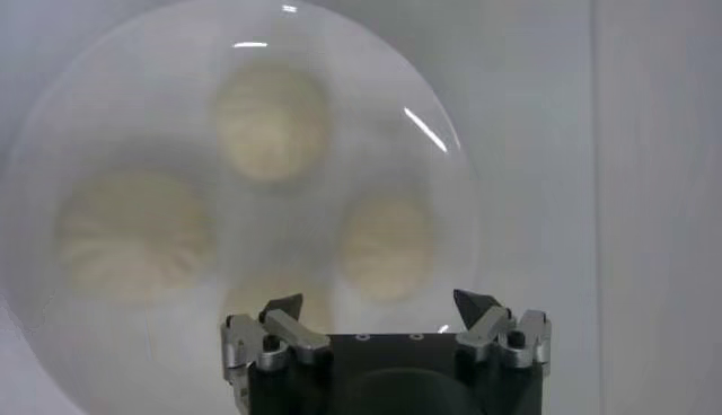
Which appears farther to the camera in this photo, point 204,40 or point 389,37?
point 389,37

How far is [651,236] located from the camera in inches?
16.98

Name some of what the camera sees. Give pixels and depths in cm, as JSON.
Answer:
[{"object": "buns", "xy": [272, 121], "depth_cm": 27.1}]

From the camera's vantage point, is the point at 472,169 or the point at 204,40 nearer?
the point at 204,40

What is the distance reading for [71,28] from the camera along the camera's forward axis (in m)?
0.234

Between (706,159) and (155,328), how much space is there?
647 millimetres

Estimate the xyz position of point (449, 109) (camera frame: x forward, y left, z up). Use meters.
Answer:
(0.338, -0.078, 0.095)

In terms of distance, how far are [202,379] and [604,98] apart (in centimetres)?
47.6

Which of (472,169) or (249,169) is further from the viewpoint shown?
(472,169)

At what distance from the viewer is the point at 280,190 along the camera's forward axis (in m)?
0.276

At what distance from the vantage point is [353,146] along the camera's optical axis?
29.4cm

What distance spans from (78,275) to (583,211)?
1.477ft

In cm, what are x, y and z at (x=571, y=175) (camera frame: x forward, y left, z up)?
(39.5, -22.2, 4.2)

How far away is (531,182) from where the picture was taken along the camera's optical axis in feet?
1.226

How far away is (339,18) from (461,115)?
0.141 metres

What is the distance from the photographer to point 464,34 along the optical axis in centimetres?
34.7

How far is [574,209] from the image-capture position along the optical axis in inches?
15.61

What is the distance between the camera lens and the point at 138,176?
0.777 feet
